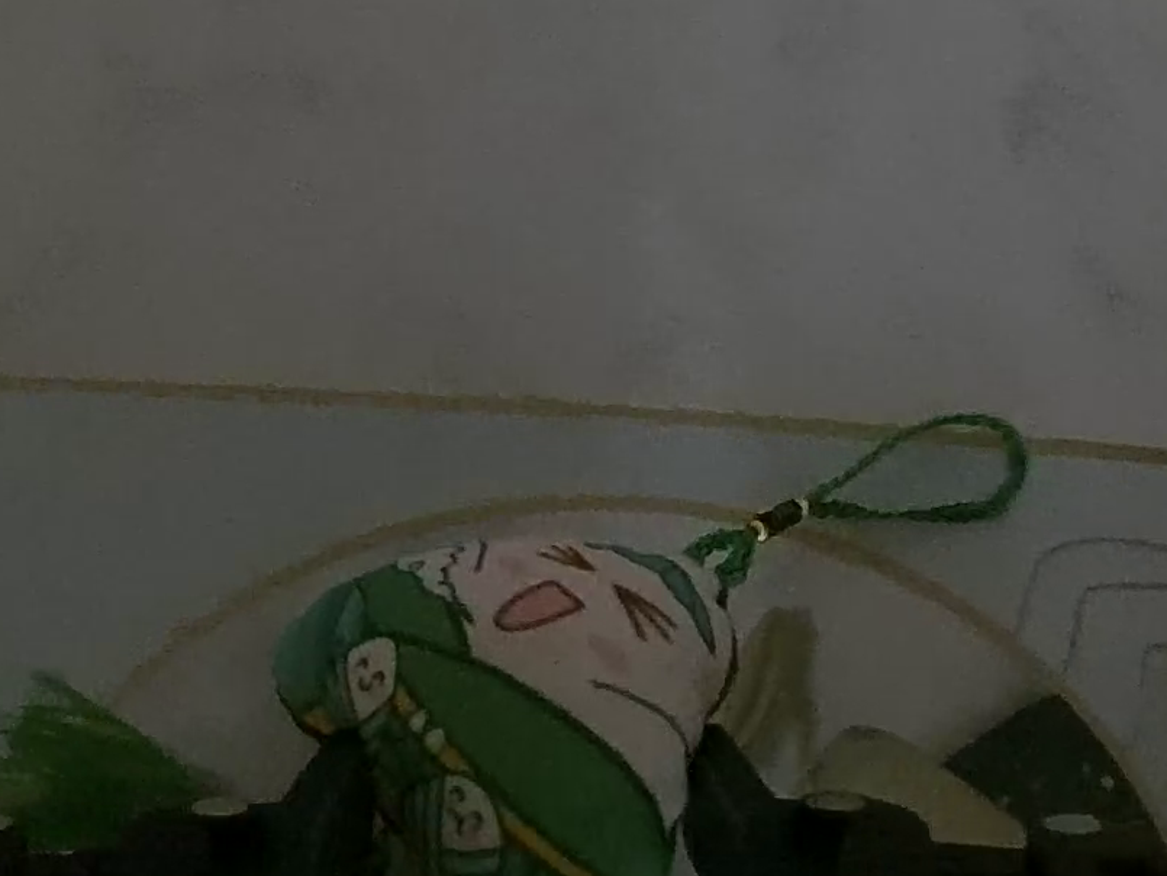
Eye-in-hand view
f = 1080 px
For my lab report, what is the width of the small cartoon-face plush at 524,696, in cm?

roughly 4.9 cm

